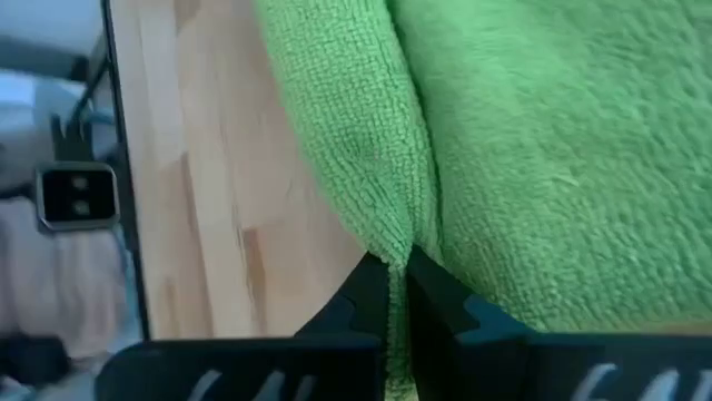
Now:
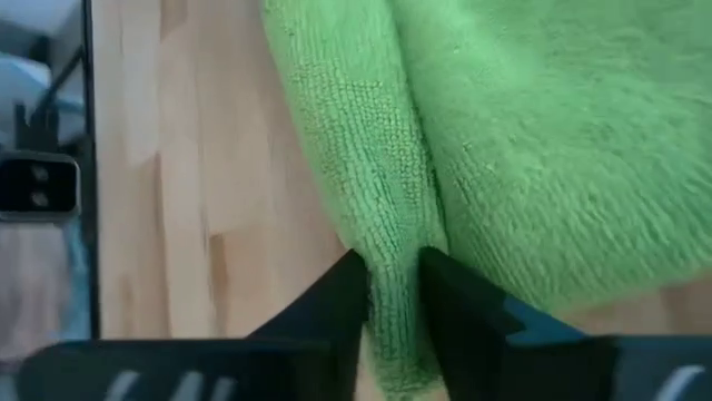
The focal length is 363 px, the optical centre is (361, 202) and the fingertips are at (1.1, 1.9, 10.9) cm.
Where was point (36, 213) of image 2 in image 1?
[79, 221]
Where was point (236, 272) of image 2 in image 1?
[272, 266]
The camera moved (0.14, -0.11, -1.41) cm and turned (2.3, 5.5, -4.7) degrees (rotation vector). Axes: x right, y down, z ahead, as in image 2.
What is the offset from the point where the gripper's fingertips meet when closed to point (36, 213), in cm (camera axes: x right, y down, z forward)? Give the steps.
Match in image 1: (79, 221)
Lens distortion: small, but the parallax is too slight for a reliable depth
Estimated depth ≈ 24.1 cm
Right of the camera ≈ -22.0 cm
Down from the camera ≈ 0.8 cm
Offset = (right, down, depth) − fingertips = (-22.0, 0.8, 24.1) − (1.1, 1.9, 10.9) = (-23.1, -1.1, 13.2) cm
If I closed now, would that point be between the fingertips? no
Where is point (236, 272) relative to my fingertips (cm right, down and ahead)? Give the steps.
Match in image 1: (272, 266)
Lens distortion: small
With the camera's turn undone = (272, 266) rotated by (-2.3, -5.5, 4.7) degrees = (227, 274)
Disparity in x = 227 − 236 = -9 px, too small to triangulate
Estimated depth ≈ 17.2 cm
Right of the camera = (x − centre x) × depth / focal length = (236 − 361) × 17.2 / 363 = -5.9 cm
Down from the camera = (y − centre y) × depth / focal length = (272 − 202) × 17.2 / 363 = 3.3 cm
Offset = (right, down, depth) − fingertips = (-5.9, 3.3, 17.2) − (1.1, 1.9, 10.9) = (-7.0, 1.4, 6.3) cm
If I closed now, would that point be between the fingertips? no
